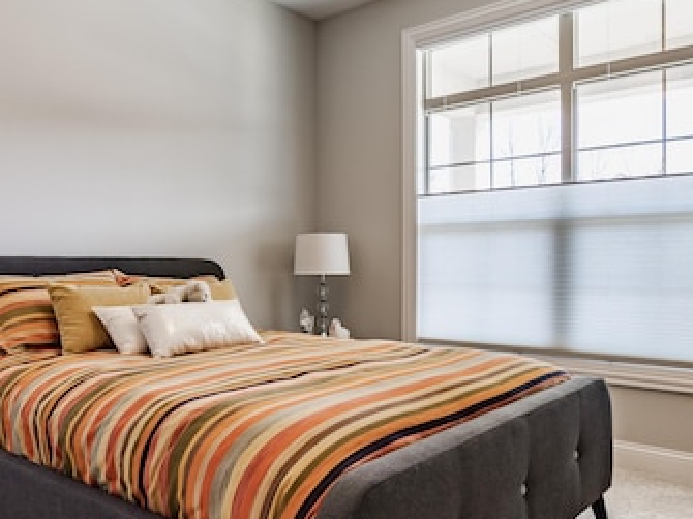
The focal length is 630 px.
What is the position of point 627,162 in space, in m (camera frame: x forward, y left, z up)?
(3.33, -1.43, 0.50)

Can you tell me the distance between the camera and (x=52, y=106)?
305 cm

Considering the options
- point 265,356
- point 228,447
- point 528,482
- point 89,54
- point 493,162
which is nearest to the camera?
point 228,447

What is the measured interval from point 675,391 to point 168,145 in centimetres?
292

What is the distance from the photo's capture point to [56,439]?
5.90ft

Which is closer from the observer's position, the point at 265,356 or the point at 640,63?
the point at 265,356

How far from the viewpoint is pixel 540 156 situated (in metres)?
3.65

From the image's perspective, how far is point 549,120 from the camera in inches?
142

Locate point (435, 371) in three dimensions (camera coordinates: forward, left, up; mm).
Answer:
(2088, -286, -365)

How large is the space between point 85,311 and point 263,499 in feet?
5.03

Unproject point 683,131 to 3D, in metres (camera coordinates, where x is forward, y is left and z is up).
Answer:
(3.19, -1.64, 0.63)

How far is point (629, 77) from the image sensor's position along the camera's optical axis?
3.34 meters

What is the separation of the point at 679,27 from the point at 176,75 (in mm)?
2641

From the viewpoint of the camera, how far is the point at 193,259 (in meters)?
3.61

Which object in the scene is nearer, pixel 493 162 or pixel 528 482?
pixel 528 482

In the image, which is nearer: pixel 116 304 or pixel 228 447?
pixel 228 447

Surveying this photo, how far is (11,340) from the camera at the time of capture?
7.97 feet

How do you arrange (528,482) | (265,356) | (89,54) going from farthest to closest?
(89,54) > (265,356) > (528,482)

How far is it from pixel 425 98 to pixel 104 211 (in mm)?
2104

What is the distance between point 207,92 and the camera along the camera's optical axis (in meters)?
3.80

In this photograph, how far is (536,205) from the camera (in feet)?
11.9

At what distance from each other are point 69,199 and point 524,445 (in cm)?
247

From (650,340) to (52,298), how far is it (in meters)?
2.80
